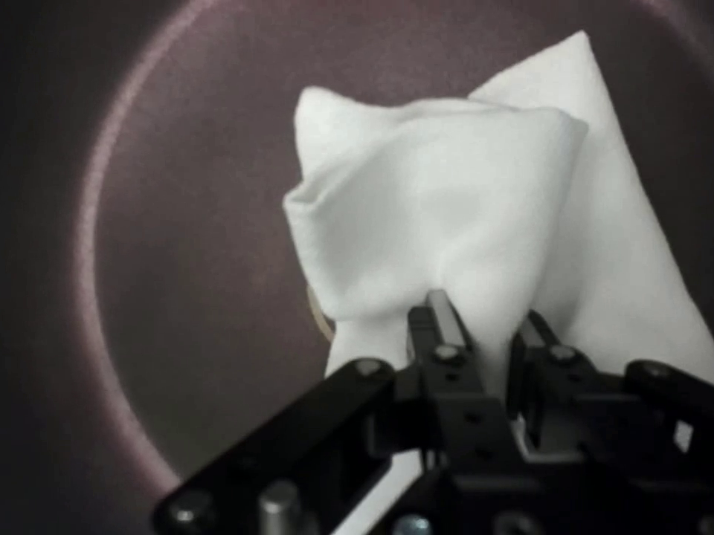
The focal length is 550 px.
How far apart, point to point, are pixel 410,308 and pixel 264,345 in cm?
5.9 centimeters

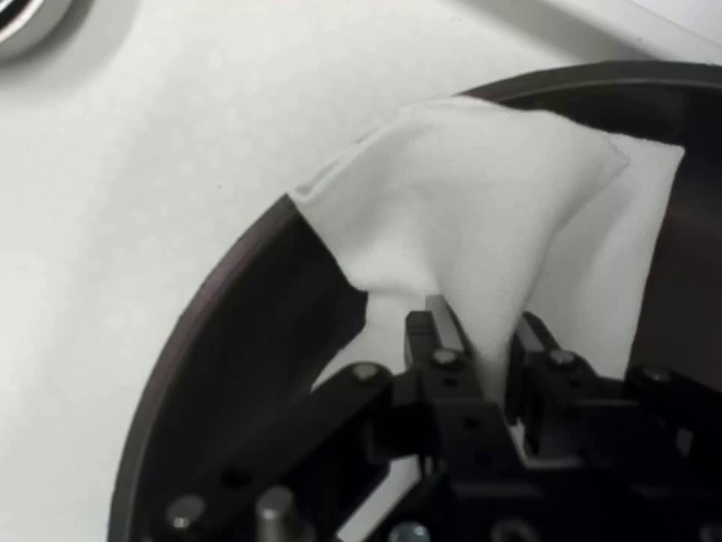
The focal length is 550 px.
How far apart, point to point, are pixel 527,126 and pixel 450,79 in cm?
8.2 centimeters

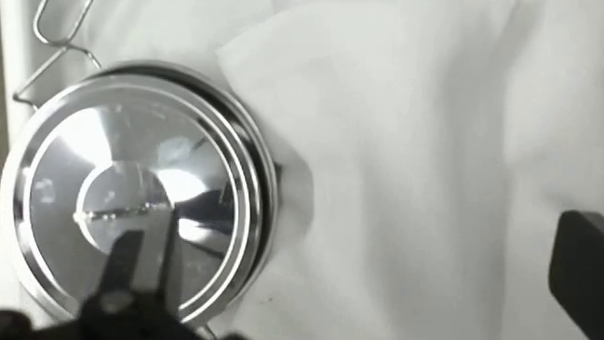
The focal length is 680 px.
How far apart, point to point, are pixel 46,124 and pixel 319,20 in cm?
11.4 centimeters

